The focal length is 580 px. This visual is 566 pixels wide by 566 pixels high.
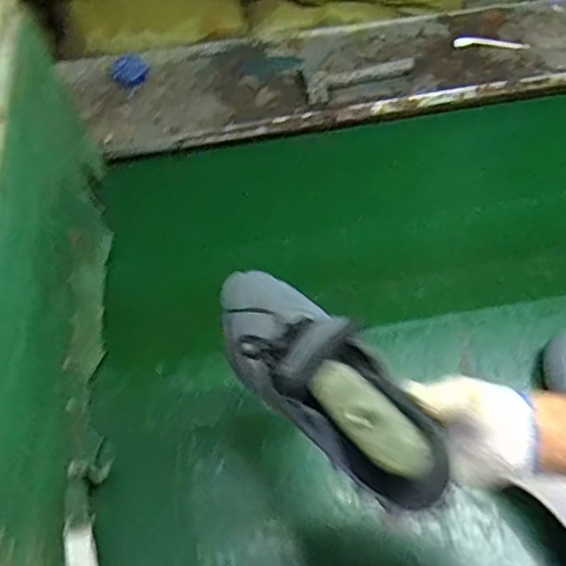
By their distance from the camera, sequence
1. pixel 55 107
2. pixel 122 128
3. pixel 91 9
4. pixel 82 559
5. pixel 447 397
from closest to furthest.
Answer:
1. pixel 447 397
2. pixel 82 559
3. pixel 55 107
4. pixel 122 128
5. pixel 91 9

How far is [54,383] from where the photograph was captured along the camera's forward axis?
68.0cm

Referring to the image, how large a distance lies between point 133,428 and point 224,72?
66.5 cm

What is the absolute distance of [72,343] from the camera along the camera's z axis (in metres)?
0.749

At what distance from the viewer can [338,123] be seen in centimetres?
104.4

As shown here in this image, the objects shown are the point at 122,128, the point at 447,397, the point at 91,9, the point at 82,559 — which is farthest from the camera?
the point at 91,9

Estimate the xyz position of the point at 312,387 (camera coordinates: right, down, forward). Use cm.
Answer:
(2.3, 8.1, 44.8)

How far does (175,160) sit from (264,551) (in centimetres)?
63.9

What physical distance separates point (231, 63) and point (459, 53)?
0.426 m

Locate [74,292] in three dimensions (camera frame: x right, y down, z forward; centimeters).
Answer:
(-28.5, 1.2, 79.2)

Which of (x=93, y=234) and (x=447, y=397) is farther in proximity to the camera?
(x=93, y=234)

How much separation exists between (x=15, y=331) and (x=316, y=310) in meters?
0.313

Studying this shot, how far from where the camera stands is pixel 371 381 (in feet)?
1.473

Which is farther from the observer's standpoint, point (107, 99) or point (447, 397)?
point (107, 99)

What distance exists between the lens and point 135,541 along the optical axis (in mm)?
743

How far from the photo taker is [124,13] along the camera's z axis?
177.9cm

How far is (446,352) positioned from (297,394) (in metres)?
0.435

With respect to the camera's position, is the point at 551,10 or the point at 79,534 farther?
the point at 551,10

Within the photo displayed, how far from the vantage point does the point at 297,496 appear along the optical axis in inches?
27.93

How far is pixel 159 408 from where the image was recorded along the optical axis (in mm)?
810

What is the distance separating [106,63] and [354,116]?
0.487 meters

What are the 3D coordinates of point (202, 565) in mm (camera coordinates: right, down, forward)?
(-92, 323, 663)

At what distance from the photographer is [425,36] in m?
1.126
